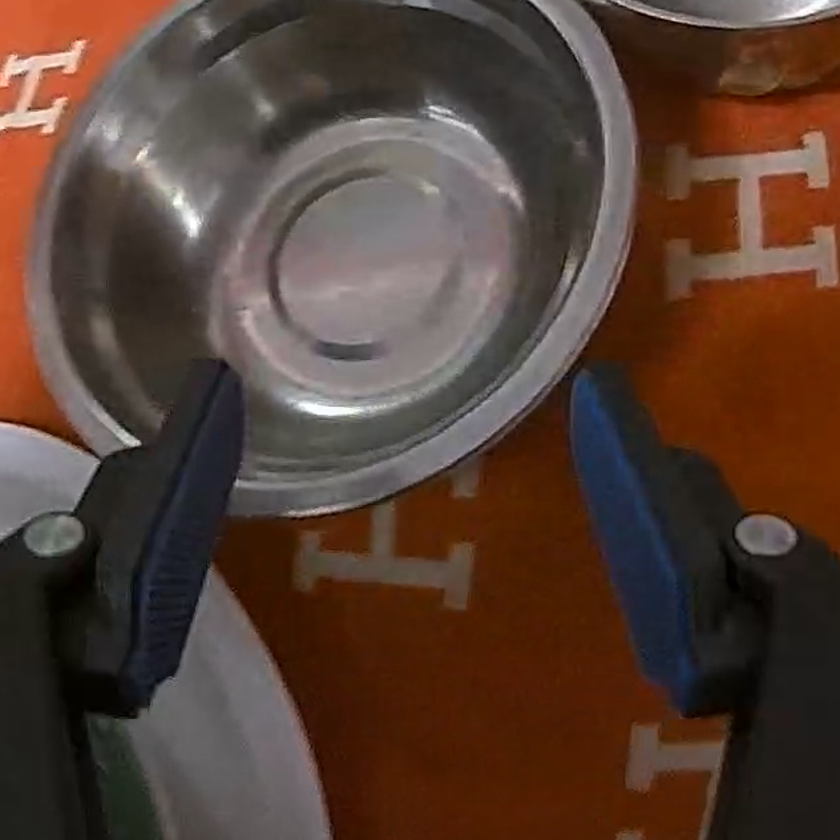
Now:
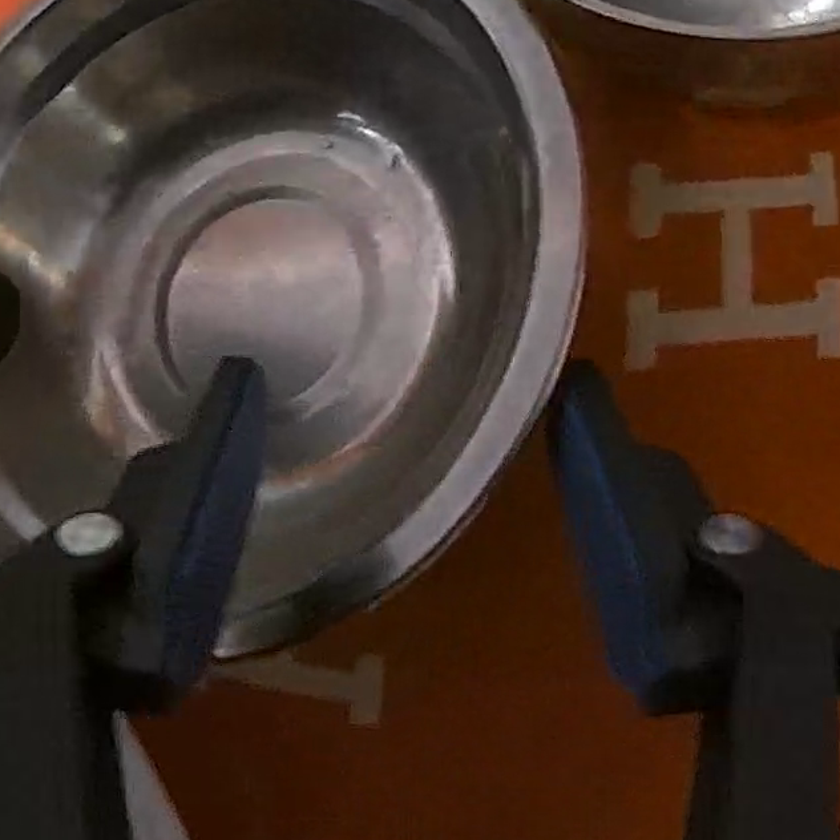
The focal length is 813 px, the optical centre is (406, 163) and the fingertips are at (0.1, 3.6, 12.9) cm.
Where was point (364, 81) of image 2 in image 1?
[449, 79]
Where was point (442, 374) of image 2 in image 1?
[511, 310]
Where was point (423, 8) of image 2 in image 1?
[504, 17]
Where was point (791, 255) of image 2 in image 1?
[792, 210]
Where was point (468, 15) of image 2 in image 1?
[544, 22]
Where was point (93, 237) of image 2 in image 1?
[211, 215]
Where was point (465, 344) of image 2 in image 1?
[532, 286]
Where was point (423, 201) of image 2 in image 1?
[501, 174]
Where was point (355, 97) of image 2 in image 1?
[440, 93]
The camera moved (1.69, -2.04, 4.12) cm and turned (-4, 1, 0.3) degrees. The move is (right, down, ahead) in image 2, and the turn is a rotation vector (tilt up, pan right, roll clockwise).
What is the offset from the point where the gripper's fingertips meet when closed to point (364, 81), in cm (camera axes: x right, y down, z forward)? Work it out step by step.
Same point in image 1: (449, 79)
Lens distortion: small
Without the rotation = (449, 79) rotated by (4, -1, -0.3) degrees = (435, 21)
Shift in x = 435 - 364 = 71 px
Pixels from centre = 435 - 406 = 29 px
Depth = (focal length × move right - pixels from centre × move ahead) / shift = (813 × 1.69 - 29 × 4.12) / 71 = (1373.97 - 119.48) / 71 = 1254.49 / 71 = 17.7 cm
Right of the camera = (x - centre x) × depth / focal length = (364 - 406) × 17.7 / 813 = -0.9 cm
Down from the camera = (y - centre y) × depth / focal length = (81 - 163) × 17.7 / 813 = -1.8 cm
Offset = (right, down, depth) - fingertips = (-0.9, -1.8, 17.7) - (0.1, 3.6, 12.9) = (-1.0, -5.4, 4.8) cm
Would the fingertips close on that exact spot? no
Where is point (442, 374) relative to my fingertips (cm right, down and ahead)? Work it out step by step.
Same point in image 1: (511, 310)
Lens distortion: small
Without the rotation = (511, 310) rotated by (4, -1, -0.3) degrees = (496, 251)
Shift in y = 251 - 374 = -123 px
Pixels from centre = 251 - 163 = 88 px
Depth = (focal length × move down - pixels from centre × move ahead) / shift = (813 × (-2.04) - 88 × 4.12) / (-123) = (-1658.52 - 362.56) / (-123) = -2021.08 / (-123) = 16.4 cm
Right of the camera = (x - centre x) × depth / focal length = (442 - 406) × 16.4 / 813 = 0.7 cm
Down from the camera = (y - centre y) × depth / focal length = (374 - 163) × 16.4 / 813 = 4.3 cm
Offset = (right, down, depth) - fingertips = (0.7, 4.3, 16.4) - (0.1, 3.6, 12.9) = (0.6, 0.7, 3.5) cm
Would the fingertips close on that exact spot? no
